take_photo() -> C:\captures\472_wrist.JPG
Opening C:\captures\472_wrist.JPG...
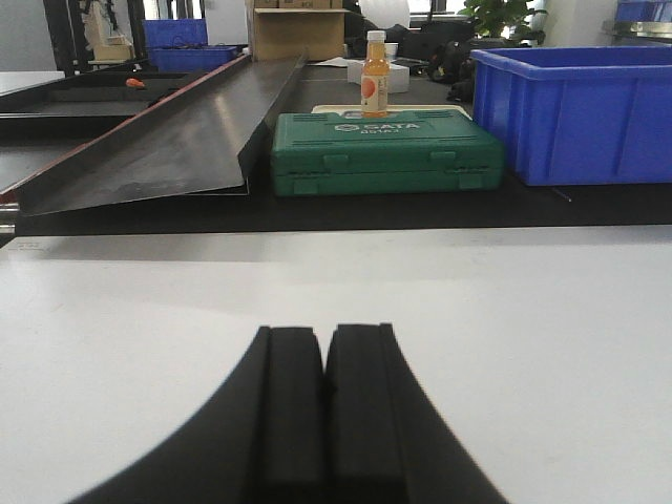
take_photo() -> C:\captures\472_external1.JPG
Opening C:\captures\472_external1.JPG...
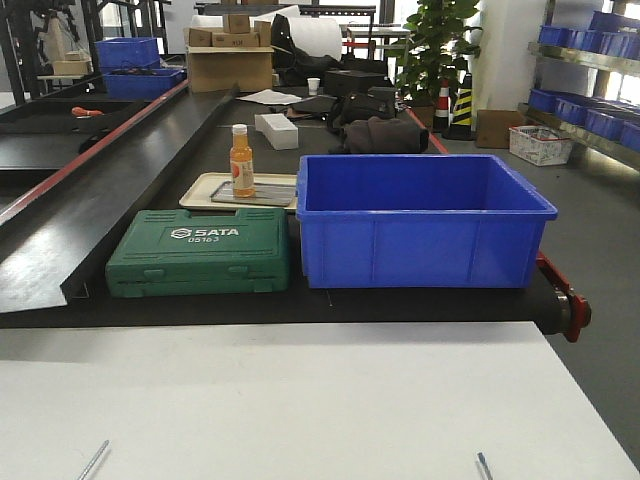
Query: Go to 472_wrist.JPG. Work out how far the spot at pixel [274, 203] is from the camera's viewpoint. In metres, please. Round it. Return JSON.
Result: {"estimate_m": 0.75}
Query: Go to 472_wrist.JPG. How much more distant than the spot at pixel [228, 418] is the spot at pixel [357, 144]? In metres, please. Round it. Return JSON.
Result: {"estimate_m": 0.66}
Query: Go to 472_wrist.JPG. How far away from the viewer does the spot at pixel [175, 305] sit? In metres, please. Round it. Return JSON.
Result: {"estimate_m": 0.57}
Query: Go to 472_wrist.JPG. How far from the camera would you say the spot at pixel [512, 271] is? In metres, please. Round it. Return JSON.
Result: {"estimate_m": 0.63}
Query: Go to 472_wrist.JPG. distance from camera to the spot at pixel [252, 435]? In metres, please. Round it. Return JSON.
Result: {"estimate_m": 0.08}
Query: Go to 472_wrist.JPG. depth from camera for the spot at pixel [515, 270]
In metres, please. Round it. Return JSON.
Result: {"estimate_m": 0.63}
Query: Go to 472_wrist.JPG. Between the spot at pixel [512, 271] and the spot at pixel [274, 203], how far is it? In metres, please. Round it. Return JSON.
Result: {"estimate_m": 0.34}
